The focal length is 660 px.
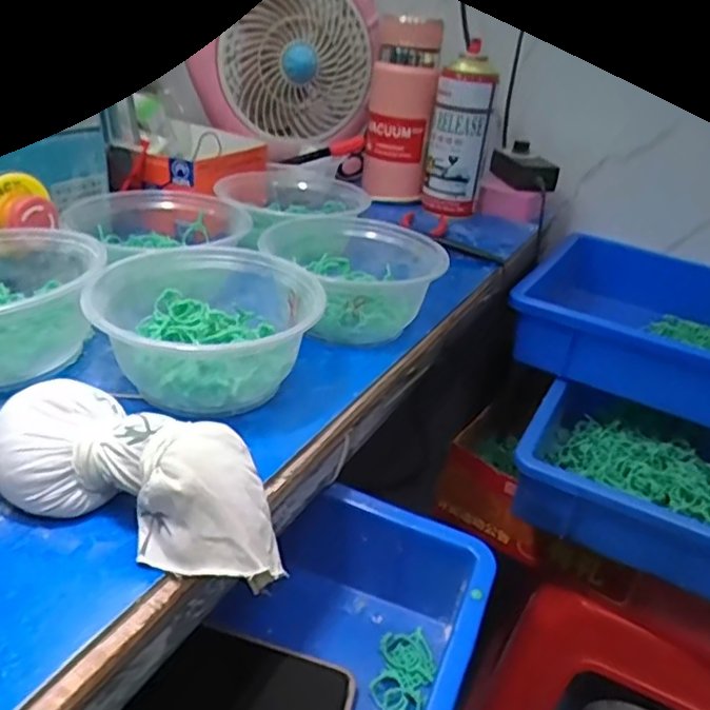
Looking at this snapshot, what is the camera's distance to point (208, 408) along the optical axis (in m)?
0.370

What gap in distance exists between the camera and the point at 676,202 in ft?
2.477

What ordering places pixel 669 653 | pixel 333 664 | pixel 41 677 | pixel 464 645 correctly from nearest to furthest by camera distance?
pixel 41 677
pixel 464 645
pixel 333 664
pixel 669 653

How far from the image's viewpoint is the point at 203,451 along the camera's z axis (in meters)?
0.284

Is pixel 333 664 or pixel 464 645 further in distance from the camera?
pixel 333 664

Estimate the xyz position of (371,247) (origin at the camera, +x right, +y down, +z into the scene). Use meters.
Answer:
(0.013, -0.089, 0.538)

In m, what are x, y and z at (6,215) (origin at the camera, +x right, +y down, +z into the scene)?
(-0.236, -0.095, 0.444)

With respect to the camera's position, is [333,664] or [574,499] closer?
[333,664]

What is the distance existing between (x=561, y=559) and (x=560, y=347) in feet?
0.690

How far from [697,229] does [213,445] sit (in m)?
0.671

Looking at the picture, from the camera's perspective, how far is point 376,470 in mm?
1160

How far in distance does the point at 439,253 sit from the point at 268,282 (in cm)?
13.1

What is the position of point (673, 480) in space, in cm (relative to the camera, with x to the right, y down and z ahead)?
(28.5, 11.2, 58.6)

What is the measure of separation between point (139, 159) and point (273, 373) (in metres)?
0.310

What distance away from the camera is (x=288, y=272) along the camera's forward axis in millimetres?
427

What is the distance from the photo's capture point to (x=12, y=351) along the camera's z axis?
0.372 metres

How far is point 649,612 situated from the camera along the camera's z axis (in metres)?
0.611

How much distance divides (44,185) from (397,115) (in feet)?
1.283

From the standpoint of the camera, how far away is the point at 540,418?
63.6 cm

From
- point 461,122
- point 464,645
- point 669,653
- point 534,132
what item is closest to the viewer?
point 464,645

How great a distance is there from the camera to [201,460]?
0.281 metres

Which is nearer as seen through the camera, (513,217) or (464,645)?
(464,645)

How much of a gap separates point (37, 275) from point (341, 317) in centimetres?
20.7
